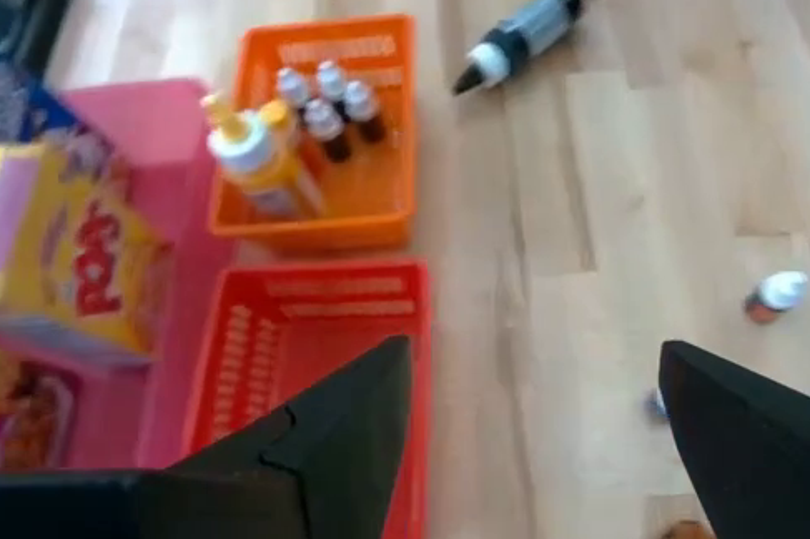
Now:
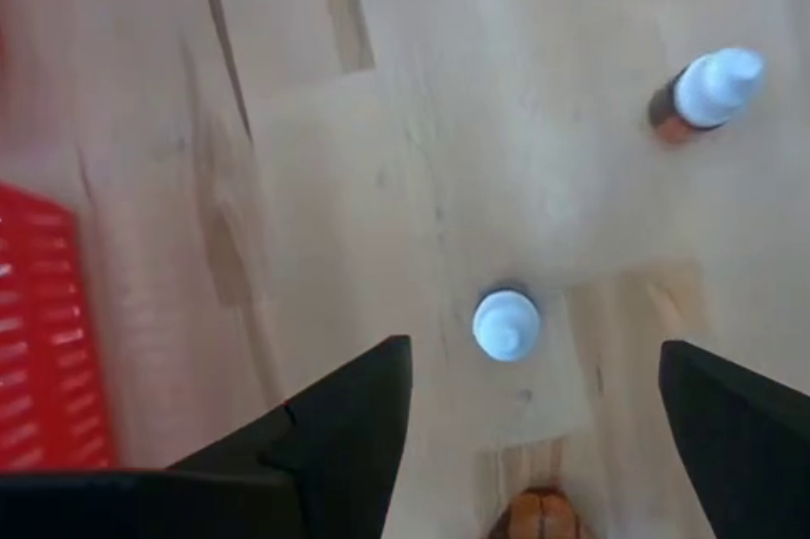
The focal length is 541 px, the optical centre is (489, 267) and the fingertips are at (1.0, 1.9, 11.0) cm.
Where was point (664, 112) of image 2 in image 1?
[753, 302]
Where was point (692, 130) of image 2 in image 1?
[771, 312]
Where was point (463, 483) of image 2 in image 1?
[635, 515]
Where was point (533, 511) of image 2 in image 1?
[689, 535]
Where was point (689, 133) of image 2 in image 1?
[769, 316]
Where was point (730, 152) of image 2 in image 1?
[793, 331]
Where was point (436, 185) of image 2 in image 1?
[626, 333]
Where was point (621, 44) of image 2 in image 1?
[726, 270]
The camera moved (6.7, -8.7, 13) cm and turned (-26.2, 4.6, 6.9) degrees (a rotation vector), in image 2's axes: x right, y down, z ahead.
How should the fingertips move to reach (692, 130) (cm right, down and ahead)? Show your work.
Same point in image 1: (771, 312)
Lens distortion: small
Corrected for the turn = (771, 312) rotated by (26.2, -4.6, -6.9) degrees = (726, 24)
Shift in y = 24 - 130 = -106 px
Pixels from centre = 24 - 267 = -243 px
Depth = (focal length * move down - pixels from centre * move ahead) / shift = (541 * (-8.7) - (-243) * 13) / (-106) = (-4706.7 - (-3159)) / (-106) = -1547.7 / (-106) = 14.6 cm
Right of the camera = (x - centre x) * depth / focal length = (692 - 489) * 14.6 / 541 = 5.5 cm
Down from the camera = (y - centre y) * depth / focal length = (130 - 267) * 14.6 / 541 = -3.7 cm
From the fingertips = (right, down, depth) - fingertips = (5.5, -3.7, 14.6) - (1.0, 1.9, 11.0) = (4.5, -5.6, 3.6) cm
Between the fingers? no
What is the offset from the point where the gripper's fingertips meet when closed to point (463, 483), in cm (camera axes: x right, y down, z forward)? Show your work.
Same point in image 1: (635, 515)
Lens distortion: small
Corrected for the turn = (635, 515) rotated by (26.2, -4.6, -6.9) degrees = (590, 236)
Shift in y = 236 - 483 = -247 px
Pixels from centre = 236 - 267 = -31 px
Depth = (focal length * move down - pixels from centre * move ahead) / shift = (541 * (-8.7) - (-31) * 13) / (-247) = (-4706.7 - (-403)) / (-247) = -4303.7 / (-247) = 17.4 cm
Right of the camera = (x - centre x) * depth / focal length = (463 - 489) * 17.4 / 541 = -0.8 cm
Down from the camera = (y - centre y) * depth / focal length = (483 - 267) * 17.4 / 541 = 6.9 cm
From the fingertips = (right, down, depth) - fingertips = (-0.8, 6.9, 17.4) - (1.0, 1.9, 11.0) = (-1.8, 5.0, 6.4) cm
Between the fingers? no
